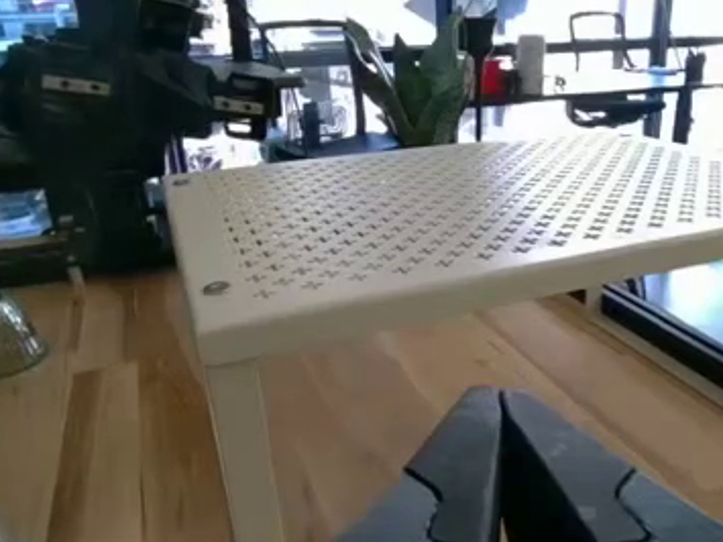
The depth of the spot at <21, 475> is 39.0 cm.
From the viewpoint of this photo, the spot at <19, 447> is 41.6 cm away.
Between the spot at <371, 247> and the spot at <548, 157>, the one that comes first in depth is the spot at <371, 247>.
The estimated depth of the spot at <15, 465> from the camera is 39.9 cm.
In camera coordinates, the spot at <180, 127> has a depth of 53.8 cm.
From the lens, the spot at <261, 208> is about 31.7 cm away.
